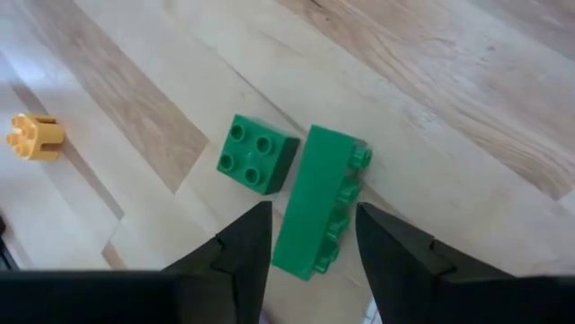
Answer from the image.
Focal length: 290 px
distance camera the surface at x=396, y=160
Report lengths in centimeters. approx. 13.7 cm
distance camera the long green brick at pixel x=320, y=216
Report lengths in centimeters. approx. 12.1 cm
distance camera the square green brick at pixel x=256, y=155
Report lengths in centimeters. approx. 14.5 cm
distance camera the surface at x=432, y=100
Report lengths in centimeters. approx. 13.0 cm
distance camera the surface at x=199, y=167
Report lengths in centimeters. approx. 18.4 cm
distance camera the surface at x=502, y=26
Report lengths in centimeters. approx. 11.9 cm
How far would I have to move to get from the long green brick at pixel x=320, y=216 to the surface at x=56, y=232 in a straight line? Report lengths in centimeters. approx. 25.1 cm
